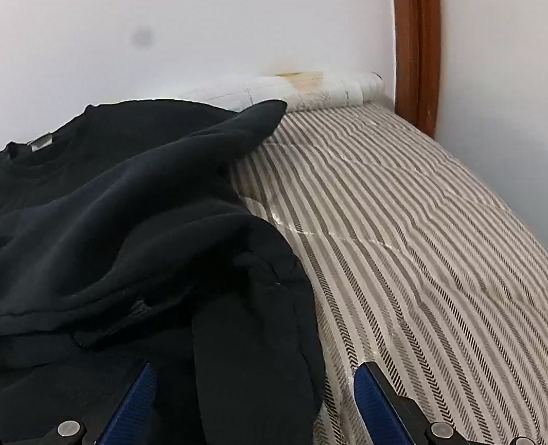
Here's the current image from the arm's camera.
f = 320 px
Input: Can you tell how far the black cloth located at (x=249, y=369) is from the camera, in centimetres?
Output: 12.0
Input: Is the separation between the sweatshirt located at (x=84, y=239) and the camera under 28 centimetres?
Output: yes
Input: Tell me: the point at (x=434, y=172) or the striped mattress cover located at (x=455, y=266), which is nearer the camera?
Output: striped mattress cover located at (x=455, y=266)
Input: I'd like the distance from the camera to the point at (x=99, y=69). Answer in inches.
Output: 13.3
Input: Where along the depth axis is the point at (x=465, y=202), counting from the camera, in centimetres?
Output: 23.1
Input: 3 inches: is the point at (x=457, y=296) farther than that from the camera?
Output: yes
